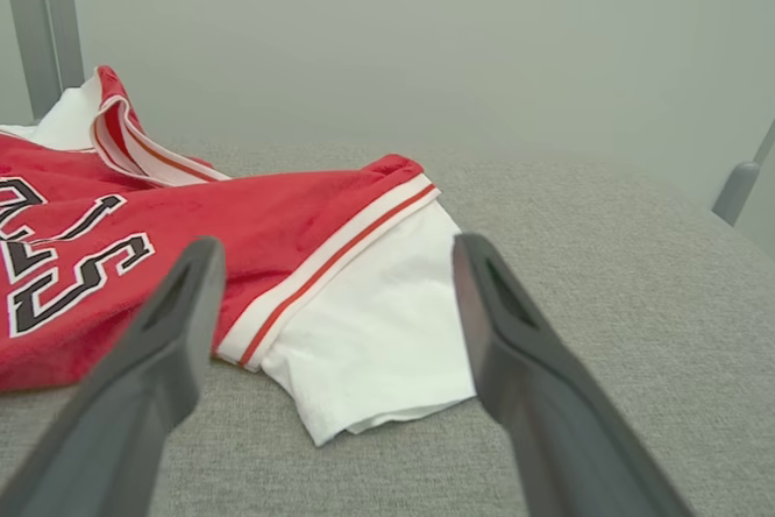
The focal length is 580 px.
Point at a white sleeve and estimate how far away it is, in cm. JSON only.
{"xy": [365, 359], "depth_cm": 24.4}
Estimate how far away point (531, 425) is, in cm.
7.3
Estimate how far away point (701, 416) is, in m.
0.251
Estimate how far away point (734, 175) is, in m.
0.837
